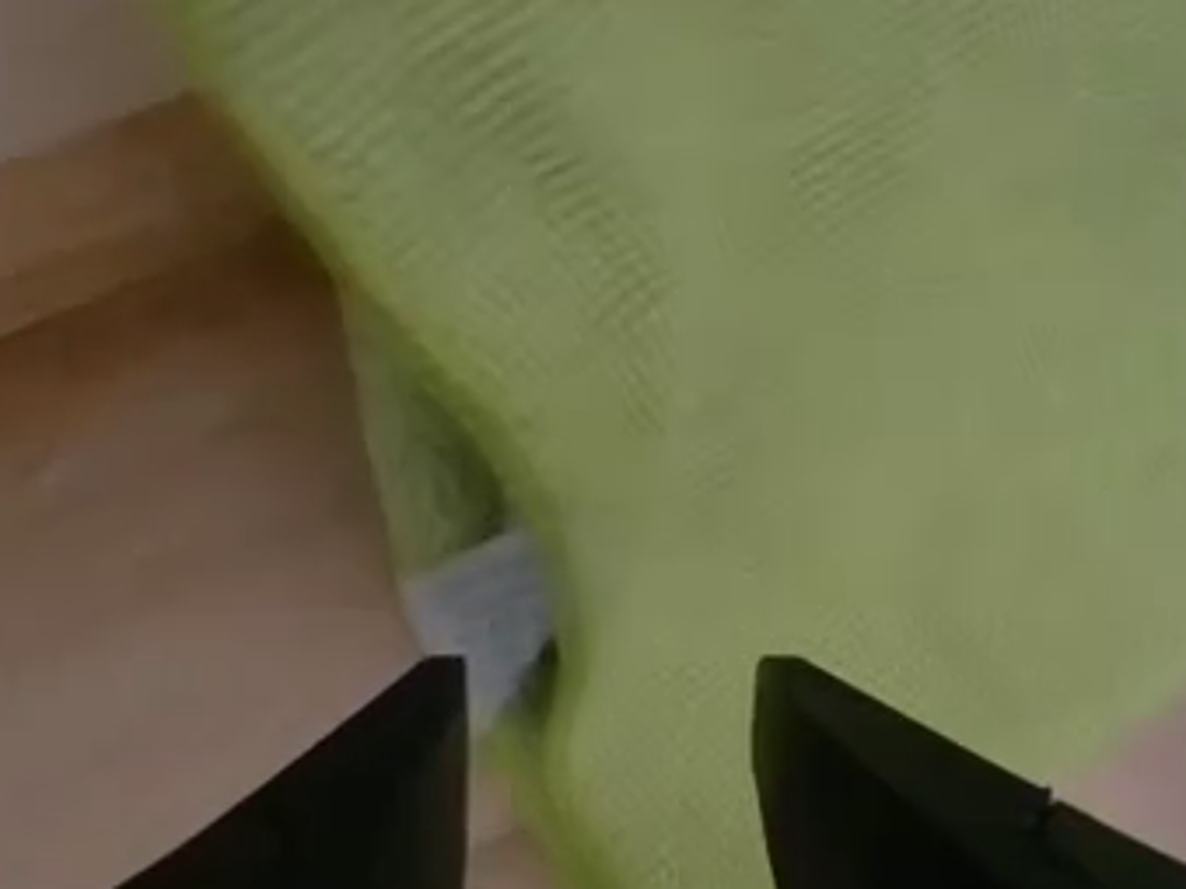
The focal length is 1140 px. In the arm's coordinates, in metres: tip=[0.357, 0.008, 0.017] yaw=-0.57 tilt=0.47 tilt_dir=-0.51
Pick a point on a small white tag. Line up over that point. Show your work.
Small white tag: pixel (477, 600)
Going straight down, the gripper lands at: (532, 641)
Offset right in the picture: about -0.006 m
Offset up in the picture: about 0.006 m
Picture right, in the arm's axes = (cos(yaw), sin(yaw)) = (cos(-0.57), sin(-0.57)) = (0.842, -0.540)
Picture up, in the arm's axes = (-sin(yaw), cos(yaw)) = (0.540, 0.842)
Move = offset right * picture right + offset up * picture up = -0.006 * (0.842, -0.540) + 0.006 * (0.540, 0.842) = (-0.002, 0.008) m
New position = tip + move = (0.357, 0.008) + (-0.002, 0.008) = (0.355, 0.016) m
Length of the move = sqrt((-0.002)^2 + 0.008^2) = 0.008 m
Lined up already (within 0.02 m)? 0.008 < 0.02, so yes
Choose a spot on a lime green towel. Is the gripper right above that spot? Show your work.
Lime green towel: pixel (974, 243)
Going straight down, the gripper lands at: (532, 641)
Offset right in the picture: about 0.066 m
Offset up in the picture: about 0.040 m
Picture right, in the arm's axes = (cos(yaw), sin(yaw)) = (cos(-0.57), sin(-0.57)) = (0.842, -0.540)
Picture up, in the arm's axes = (-sin(yaw), cos(yaw)) = (0.540, 0.842)
Move = offset right * picture right + offset up * picture up = 0.066 * (0.842, -0.540) + 0.040 * (0.540, 0.842) = (0.077, -0.002) m
New position = tip + move = (0.357, 0.008) + (0.077, -0.002) = (0.434, 0.006) m
Length of the move = sqrt(0.077^2 + (-0.002)^2) = 0.077 m
Lined up (within 0.02 m)? 0.077 >= 0.02, so no
